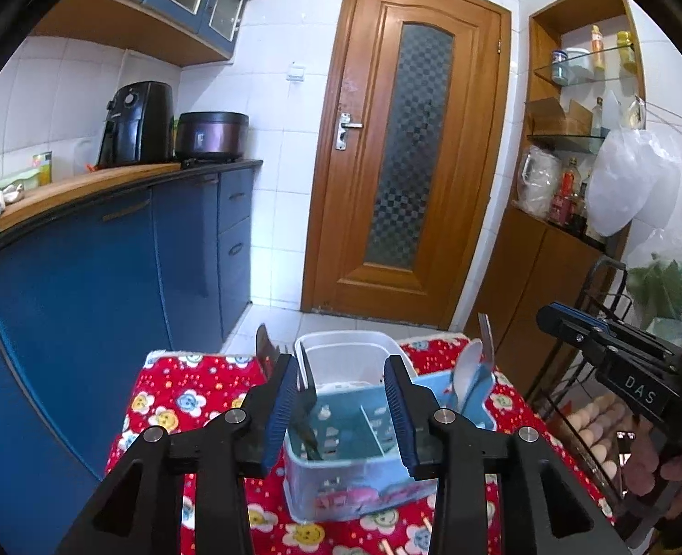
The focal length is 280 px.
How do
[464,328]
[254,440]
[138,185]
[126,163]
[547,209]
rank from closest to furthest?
[254,440]
[138,185]
[126,163]
[547,209]
[464,328]

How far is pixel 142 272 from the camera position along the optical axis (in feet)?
1.813

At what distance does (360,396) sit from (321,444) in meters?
0.055

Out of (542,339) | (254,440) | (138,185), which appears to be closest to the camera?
(254,440)

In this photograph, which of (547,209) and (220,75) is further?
(220,75)

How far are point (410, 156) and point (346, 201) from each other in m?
0.376

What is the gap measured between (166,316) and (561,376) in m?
1.200

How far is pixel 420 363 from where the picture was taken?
0.427m

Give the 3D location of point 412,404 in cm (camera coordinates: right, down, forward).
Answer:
(2.3, 4.1, 8.4)

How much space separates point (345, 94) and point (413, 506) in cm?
138.9

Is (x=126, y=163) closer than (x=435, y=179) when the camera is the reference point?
Yes

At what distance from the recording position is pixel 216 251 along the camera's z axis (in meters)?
0.994

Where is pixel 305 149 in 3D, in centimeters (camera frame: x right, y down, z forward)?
(-16.6, -59.6, 122.2)

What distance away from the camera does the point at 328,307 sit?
5.110 ft

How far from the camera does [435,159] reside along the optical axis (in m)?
1.218

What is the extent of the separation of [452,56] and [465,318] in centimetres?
139.7

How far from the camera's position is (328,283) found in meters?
1.499

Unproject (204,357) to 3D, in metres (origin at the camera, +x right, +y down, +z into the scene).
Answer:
(-0.198, 0.115, 0.367)

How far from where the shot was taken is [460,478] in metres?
0.050

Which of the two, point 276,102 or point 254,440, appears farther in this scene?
point 276,102

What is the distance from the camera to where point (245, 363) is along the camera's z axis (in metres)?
0.375

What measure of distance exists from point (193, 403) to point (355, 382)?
0.223 m

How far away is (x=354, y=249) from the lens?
4.654 feet
